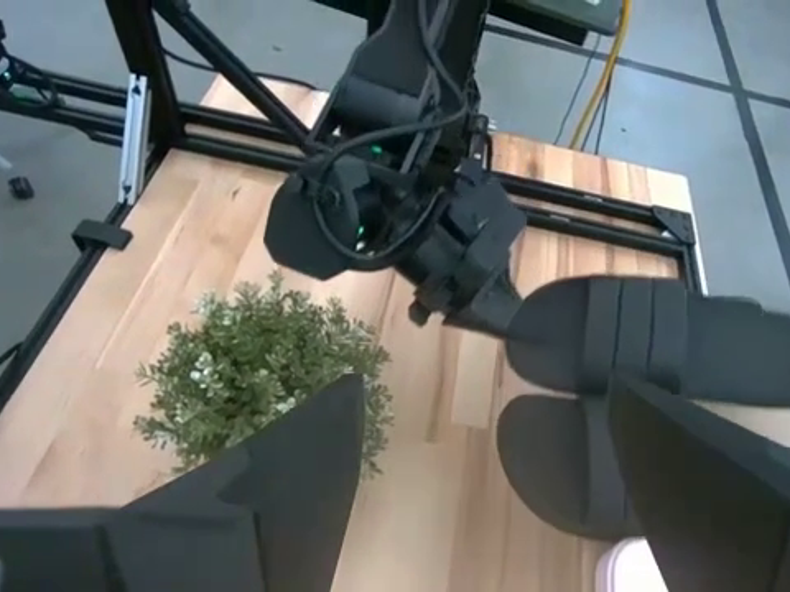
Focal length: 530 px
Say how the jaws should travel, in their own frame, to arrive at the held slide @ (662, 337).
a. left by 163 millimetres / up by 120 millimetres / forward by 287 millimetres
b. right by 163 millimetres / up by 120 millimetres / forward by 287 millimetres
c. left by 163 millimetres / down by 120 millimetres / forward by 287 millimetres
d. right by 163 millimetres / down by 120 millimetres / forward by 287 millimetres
d
